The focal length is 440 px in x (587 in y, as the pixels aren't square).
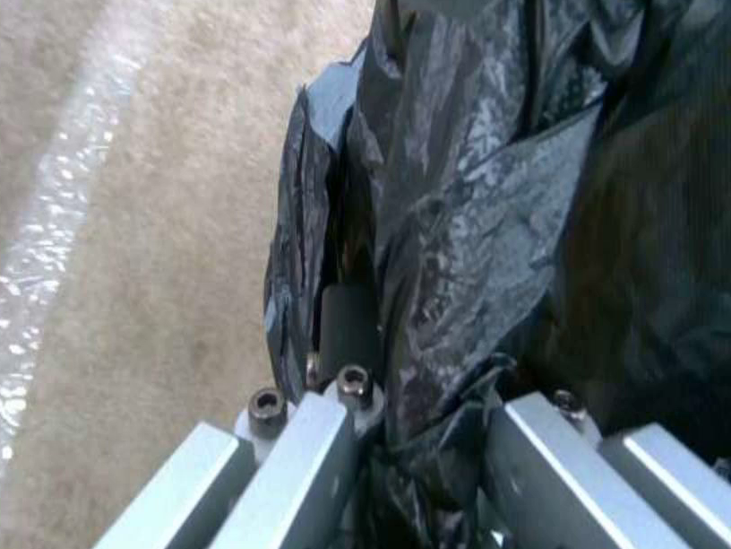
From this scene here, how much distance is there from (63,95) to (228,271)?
19.3 centimetres

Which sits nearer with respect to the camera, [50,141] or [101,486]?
[101,486]

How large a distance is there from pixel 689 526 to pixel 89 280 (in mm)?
394

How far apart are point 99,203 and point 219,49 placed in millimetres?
168

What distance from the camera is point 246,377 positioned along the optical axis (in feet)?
1.201

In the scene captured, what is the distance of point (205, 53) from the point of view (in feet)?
1.430

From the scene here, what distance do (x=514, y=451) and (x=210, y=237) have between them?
0.349m

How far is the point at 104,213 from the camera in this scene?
365 millimetres

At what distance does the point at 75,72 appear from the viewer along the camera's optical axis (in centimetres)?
38.9

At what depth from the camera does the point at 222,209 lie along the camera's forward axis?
1.307 feet

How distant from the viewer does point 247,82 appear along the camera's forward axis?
17.41 inches

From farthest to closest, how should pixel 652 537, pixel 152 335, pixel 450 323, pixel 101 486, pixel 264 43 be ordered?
pixel 264 43 > pixel 152 335 > pixel 101 486 > pixel 450 323 > pixel 652 537

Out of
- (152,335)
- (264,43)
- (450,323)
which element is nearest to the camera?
(450,323)

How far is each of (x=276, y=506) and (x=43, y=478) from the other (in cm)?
33.3

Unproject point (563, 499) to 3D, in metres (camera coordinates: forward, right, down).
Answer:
(0.075, 0.033, 0.029)

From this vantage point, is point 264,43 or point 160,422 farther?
point 264,43

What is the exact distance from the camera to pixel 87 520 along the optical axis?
12.05 inches

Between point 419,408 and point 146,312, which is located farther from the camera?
point 146,312

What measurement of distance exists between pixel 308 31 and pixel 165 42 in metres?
0.151

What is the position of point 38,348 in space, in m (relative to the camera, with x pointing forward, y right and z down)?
(0.324, -0.253, 0.043)

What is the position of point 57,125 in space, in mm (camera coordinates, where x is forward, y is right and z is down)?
(372, -273, -99)

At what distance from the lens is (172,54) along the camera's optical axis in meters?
0.425

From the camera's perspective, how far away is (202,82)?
427 mm
